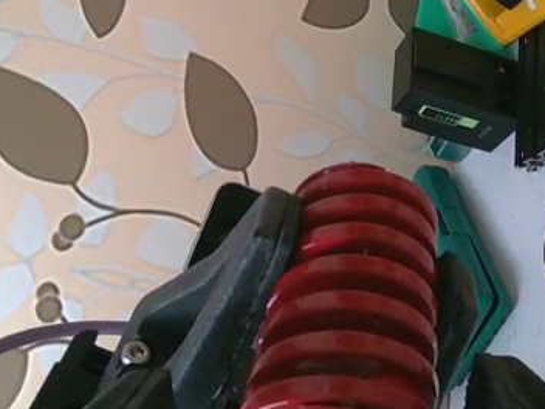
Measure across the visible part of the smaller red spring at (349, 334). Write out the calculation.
Real span ≈ 2.8 cm
Endpoints: (259, 334), (435, 334)
Span in pixels = 435 - 259 = 176 px
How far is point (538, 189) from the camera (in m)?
0.528
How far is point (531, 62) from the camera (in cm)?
55.7
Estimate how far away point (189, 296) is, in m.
0.139
